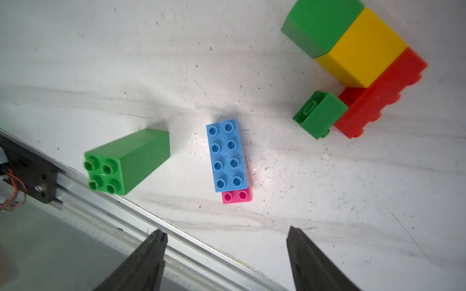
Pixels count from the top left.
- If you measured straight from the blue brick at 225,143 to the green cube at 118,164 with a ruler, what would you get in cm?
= 8.9
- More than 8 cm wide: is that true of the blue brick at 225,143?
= No
